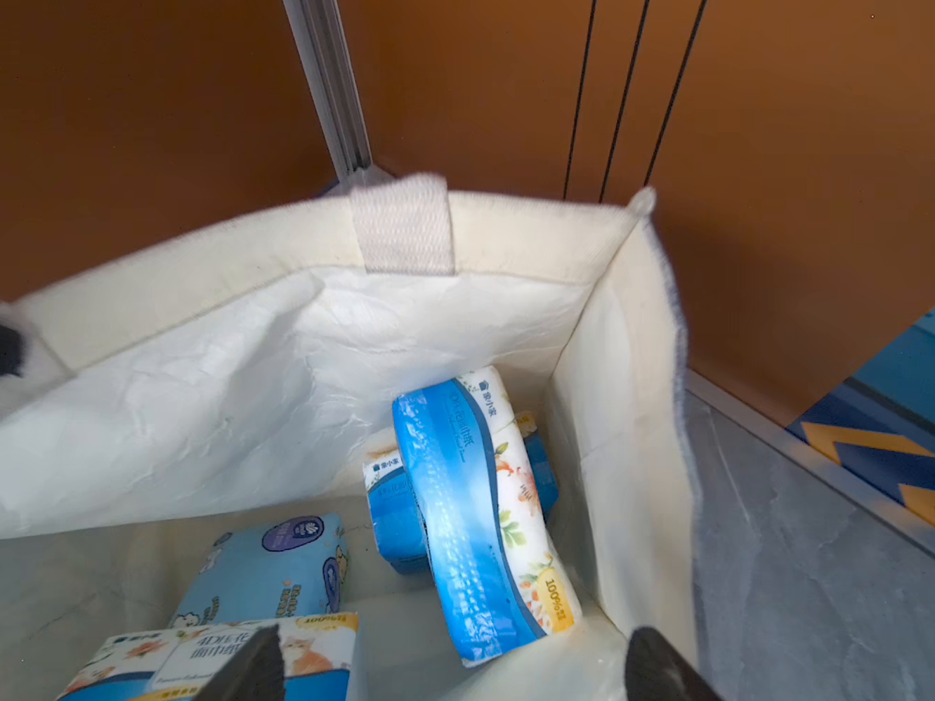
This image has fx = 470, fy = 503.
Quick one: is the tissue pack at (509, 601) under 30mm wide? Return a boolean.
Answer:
False
